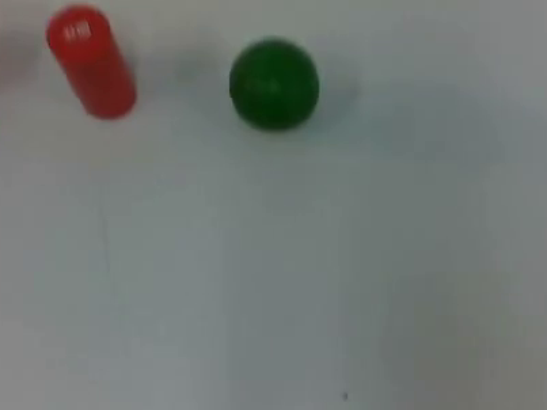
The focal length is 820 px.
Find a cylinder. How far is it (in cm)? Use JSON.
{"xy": [83, 45], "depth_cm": 37.1}
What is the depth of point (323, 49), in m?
0.435
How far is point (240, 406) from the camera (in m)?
0.372
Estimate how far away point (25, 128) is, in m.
0.427
